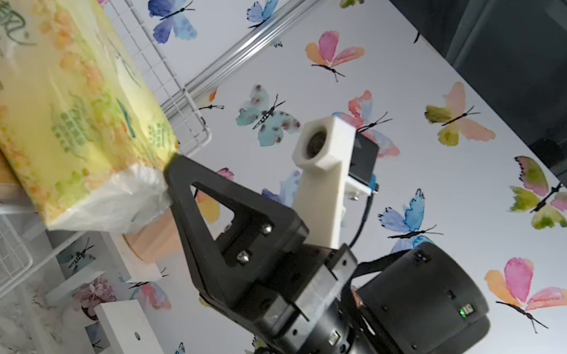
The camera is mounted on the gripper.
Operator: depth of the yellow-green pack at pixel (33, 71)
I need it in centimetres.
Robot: 11.7 cm
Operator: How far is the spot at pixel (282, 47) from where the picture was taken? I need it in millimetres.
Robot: 911 mm
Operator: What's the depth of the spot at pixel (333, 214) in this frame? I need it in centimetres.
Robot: 22.7 cm
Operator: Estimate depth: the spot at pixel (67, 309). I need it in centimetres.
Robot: 64.7 cm
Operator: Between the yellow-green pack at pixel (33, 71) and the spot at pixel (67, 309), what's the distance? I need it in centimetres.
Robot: 70.2 cm
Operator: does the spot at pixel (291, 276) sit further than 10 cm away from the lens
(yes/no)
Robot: yes
